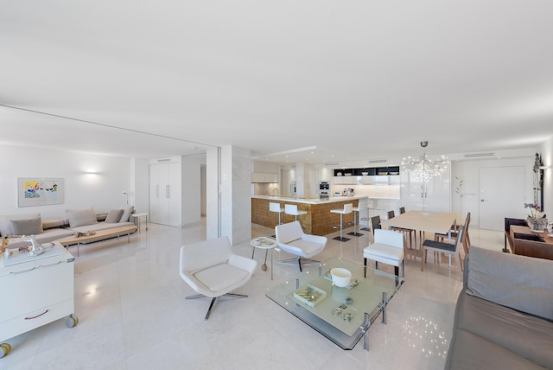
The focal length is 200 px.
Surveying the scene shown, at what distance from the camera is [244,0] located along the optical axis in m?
1.06

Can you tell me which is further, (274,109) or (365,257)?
(365,257)

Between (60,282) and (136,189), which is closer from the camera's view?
(60,282)

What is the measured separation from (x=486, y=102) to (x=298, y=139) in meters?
2.86

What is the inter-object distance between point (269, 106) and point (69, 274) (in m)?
2.93

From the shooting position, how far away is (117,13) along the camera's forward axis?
113 centimetres

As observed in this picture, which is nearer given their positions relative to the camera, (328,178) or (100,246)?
(100,246)

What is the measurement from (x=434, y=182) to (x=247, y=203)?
6.29 metres

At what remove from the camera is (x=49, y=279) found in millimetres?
2107

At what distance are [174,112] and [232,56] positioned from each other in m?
1.64

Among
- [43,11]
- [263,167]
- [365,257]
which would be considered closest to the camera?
[43,11]

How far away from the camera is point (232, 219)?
505 cm

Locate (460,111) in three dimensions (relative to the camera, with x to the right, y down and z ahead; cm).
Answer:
(238, -95, 264)

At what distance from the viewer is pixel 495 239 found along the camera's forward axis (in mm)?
5414

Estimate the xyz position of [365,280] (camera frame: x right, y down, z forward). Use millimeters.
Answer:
(1086, 1171, 2514)

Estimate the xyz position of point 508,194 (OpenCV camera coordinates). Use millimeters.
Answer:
(6905, 296, 6102)

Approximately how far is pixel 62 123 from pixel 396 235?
5578mm

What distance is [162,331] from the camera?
2098mm

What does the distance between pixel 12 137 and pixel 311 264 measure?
21.1 feet

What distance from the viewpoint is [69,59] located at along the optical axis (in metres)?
1.57

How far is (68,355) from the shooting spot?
1811 millimetres

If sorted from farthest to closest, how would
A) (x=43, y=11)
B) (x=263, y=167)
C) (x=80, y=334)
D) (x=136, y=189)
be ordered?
(x=263, y=167) > (x=136, y=189) > (x=80, y=334) > (x=43, y=11)

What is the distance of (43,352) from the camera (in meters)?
1.84
